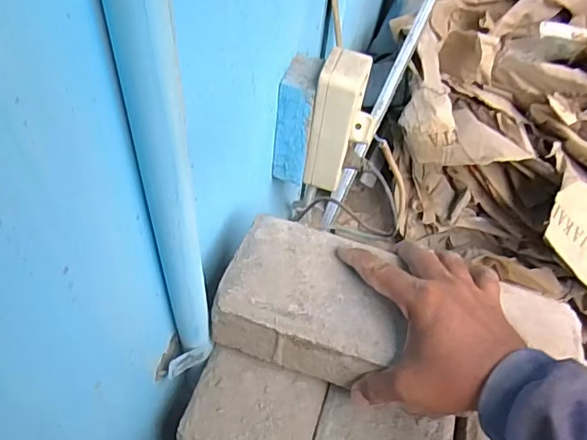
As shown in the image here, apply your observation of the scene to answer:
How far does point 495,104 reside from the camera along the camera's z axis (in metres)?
0.887

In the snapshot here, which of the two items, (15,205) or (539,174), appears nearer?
(15,205)

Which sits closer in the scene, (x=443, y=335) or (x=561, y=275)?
(x=443, y=335)

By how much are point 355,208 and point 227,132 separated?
0.824 meters

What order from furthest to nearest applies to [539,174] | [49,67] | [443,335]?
[539,174] → [443,335] → [49,67]

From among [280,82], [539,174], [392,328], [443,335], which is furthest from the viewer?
[539,174]

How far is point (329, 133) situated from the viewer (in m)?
0.533

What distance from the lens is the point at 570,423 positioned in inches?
10.69

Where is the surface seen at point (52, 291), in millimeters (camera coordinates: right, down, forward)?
(-106, 32, 233)

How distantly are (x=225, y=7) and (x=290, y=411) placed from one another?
305 mm

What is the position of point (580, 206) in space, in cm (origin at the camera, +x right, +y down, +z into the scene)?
(45.1, -2.1, 81.9)

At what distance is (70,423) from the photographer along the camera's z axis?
0.973 ft

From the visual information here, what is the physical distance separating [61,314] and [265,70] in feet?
0.914

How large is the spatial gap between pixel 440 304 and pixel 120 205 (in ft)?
0.688

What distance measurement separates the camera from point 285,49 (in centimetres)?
49.5

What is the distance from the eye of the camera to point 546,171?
2.894 feet

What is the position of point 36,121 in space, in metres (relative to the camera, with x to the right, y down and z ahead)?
(-0.092, -0.035, 0.188)

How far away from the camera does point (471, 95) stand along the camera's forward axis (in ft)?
2.902

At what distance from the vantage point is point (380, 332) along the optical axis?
0.385 meters

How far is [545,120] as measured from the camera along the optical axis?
0.893m

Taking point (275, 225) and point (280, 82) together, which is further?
point (280, 82)

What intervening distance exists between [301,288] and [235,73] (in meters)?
0.167

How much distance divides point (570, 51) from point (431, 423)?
3.155 feet
